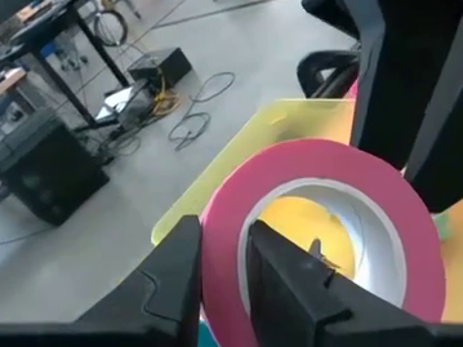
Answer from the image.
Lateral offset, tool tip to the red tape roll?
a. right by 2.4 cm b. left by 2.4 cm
a.
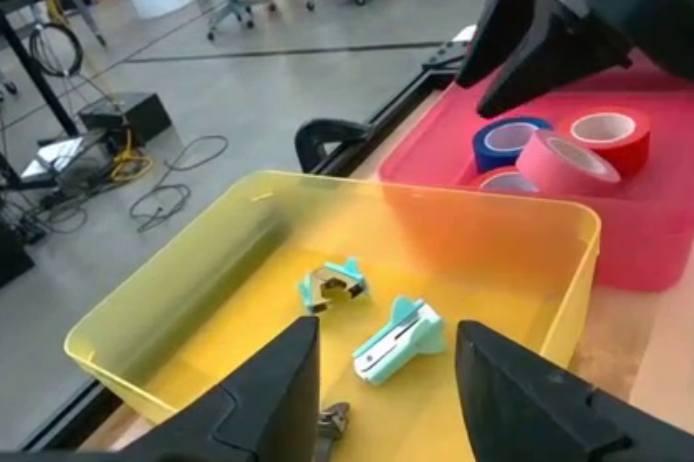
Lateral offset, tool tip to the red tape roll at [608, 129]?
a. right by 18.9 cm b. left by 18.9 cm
a.
